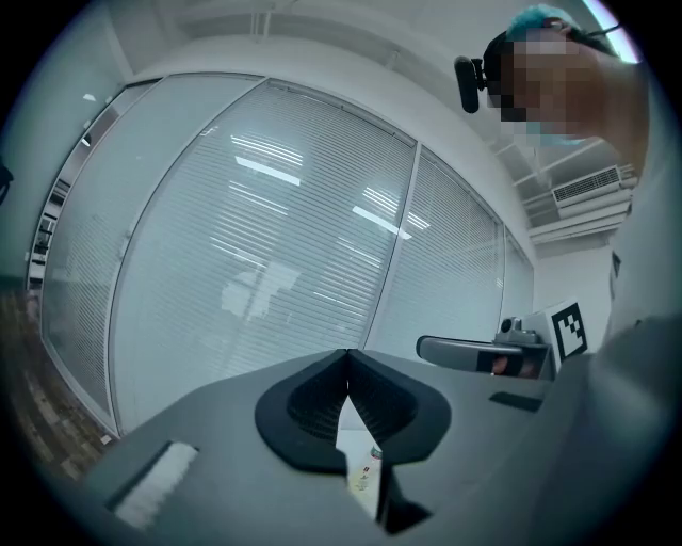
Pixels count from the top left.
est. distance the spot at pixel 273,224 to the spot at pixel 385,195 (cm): 53.3
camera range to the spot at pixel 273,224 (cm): 56.7
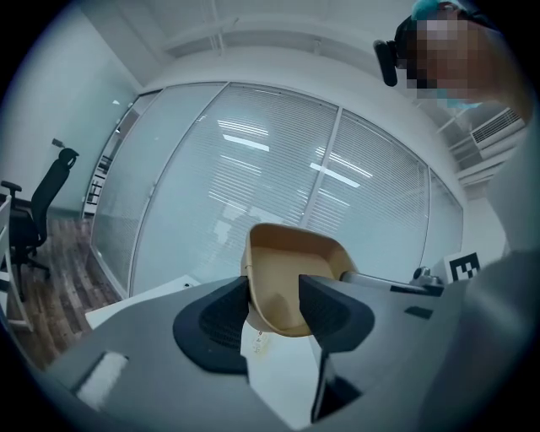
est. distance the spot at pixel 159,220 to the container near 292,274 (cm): 102.2
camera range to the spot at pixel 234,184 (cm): 77.1
